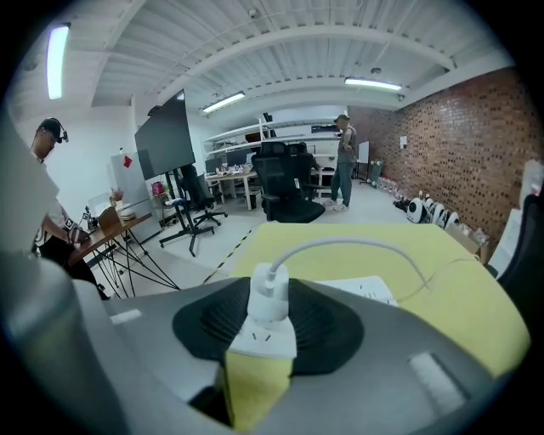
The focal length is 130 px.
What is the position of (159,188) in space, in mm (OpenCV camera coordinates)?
(-1979, -486, 1809)

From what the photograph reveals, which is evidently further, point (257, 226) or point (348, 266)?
point (257, 226)

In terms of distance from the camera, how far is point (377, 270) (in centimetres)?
17.6

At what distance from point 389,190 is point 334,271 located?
408.0cm

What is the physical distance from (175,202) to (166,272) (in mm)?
807

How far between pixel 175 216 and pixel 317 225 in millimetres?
3211

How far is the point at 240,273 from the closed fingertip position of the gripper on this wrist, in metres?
0.132

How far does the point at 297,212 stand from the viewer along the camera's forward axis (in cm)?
115.1

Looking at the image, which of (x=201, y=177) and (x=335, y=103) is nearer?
(x=201, y=177)

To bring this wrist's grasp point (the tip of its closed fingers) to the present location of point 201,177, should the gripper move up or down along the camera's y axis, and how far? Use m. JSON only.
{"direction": "up", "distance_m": 0.637}

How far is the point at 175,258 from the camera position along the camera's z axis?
4.383 feet

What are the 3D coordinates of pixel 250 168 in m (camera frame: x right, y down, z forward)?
(-0.434, -0.972, 2.531)

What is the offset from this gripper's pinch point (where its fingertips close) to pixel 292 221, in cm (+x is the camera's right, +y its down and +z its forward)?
(18.7, -0.5, 95.1)

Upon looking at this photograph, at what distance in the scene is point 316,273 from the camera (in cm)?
19.7

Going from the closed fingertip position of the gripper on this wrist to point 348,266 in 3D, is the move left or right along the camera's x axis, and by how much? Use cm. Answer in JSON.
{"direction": "right", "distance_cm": 14.5}

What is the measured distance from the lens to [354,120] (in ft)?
14.882

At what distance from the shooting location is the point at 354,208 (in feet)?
7.192

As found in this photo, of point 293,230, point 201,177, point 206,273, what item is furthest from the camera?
point 201,177

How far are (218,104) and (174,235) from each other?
9.576ft

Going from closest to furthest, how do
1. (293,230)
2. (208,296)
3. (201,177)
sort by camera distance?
(208,296) → (293,230) → (201,177)

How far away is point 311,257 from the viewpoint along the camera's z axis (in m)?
0.235

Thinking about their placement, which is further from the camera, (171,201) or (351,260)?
(171,201)

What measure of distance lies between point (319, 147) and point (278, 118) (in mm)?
2519

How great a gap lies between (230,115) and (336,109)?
415.1 centimetres

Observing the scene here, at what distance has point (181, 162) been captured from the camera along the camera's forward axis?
1.020m

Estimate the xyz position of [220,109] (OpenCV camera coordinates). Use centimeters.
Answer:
(-151.3, -318.1, 301.1)

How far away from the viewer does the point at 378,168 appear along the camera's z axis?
10.450 ft
